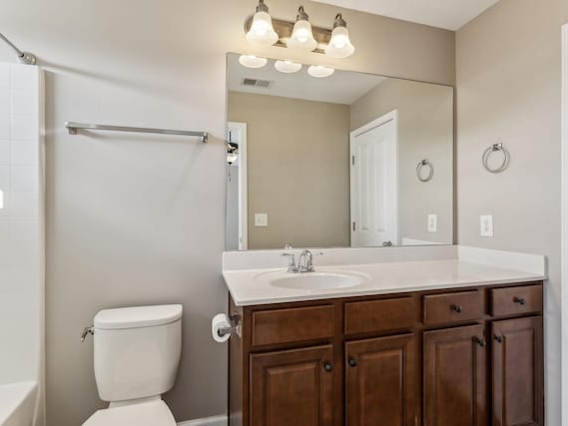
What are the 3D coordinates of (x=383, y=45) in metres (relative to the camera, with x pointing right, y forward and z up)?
(0.63, 1.99, 1.06)

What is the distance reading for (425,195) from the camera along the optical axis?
209cm

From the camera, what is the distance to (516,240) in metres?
1.72

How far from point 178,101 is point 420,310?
157 cm

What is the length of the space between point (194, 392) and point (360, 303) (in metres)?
1.03

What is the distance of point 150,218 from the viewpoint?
1.61 m

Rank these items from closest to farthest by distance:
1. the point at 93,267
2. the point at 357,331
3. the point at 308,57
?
the point at 357,331 → the point at 93,267 → the point at 308,57

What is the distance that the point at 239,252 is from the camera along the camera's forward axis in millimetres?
1726

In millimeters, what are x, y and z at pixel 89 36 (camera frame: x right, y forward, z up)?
(-950, 1542, 862)

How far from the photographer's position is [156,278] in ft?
5.31

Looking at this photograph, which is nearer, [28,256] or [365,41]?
[28,256]

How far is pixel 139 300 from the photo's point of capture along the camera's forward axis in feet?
5.22

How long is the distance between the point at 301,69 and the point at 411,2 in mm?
755

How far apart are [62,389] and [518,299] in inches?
88.6

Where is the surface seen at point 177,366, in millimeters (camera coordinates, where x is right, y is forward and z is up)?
(-505, 1491, -727)

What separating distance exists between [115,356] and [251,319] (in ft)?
2.18

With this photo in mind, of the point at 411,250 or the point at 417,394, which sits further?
the point at 411,250

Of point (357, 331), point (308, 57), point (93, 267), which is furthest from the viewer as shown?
point (308, 57)

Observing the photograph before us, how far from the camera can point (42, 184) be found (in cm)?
148

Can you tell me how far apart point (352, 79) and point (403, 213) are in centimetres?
90

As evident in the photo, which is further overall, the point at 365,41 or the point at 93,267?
the point at 365,41

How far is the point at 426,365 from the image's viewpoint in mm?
1394

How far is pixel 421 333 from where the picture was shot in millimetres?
1399
